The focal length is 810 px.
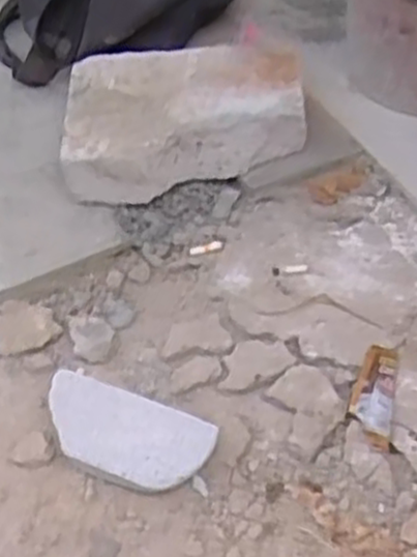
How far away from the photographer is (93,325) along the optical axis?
80.6 cm

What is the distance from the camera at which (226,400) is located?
0.761 meters

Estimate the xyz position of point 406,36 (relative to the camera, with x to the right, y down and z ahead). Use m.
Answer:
(0.221, -0.270, 0.894)

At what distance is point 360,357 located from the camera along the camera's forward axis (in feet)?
2.561

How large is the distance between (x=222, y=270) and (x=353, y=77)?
32.7cm

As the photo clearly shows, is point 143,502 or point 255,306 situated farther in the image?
point 255,306

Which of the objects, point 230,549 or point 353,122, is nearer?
point 230,549

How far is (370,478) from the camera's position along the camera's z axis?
69.9 centimetres

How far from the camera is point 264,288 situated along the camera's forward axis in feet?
2.730

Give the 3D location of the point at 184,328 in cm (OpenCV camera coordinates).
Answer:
(-2.4, 5.0, 81.2)

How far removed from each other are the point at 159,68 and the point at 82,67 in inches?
3.56

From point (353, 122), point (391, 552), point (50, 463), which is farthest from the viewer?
point (353, 122)

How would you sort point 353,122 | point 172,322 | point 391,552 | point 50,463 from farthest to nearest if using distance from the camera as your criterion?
point 353,122 → point 172,322 → point 50,463 → point 391,552

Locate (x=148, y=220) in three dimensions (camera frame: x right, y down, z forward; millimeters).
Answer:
(-65, -64, 872)

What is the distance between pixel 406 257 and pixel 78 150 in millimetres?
358

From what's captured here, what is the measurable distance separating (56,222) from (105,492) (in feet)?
0.958

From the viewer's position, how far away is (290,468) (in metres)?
0.710

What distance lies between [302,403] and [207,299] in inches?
6.05

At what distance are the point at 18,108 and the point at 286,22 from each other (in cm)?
39.7

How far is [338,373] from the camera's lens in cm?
76.9

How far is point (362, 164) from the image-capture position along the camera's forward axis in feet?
3.015

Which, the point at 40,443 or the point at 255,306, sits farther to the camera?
the point at 255,306

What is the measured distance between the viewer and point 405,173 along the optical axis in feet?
2.973
